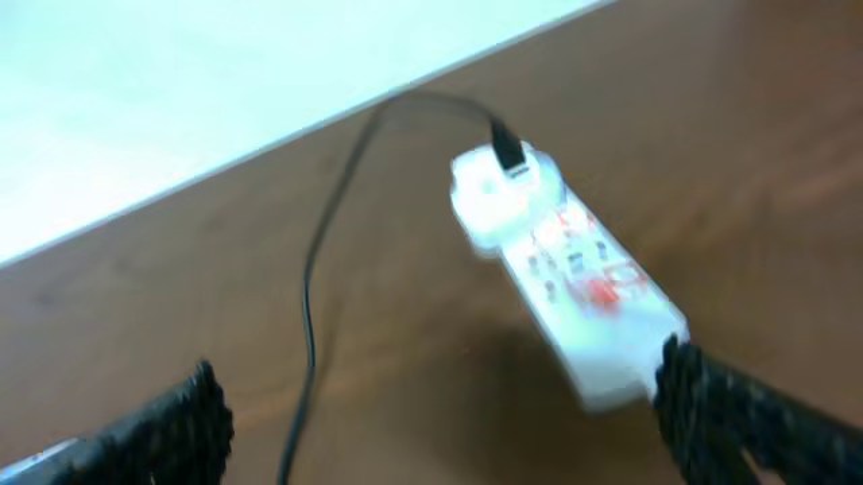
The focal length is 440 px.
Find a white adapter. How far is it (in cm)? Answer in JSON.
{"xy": [607, 315], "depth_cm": 23.1}
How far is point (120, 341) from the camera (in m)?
0.373
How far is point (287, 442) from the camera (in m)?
0.264
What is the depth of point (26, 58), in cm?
41.2
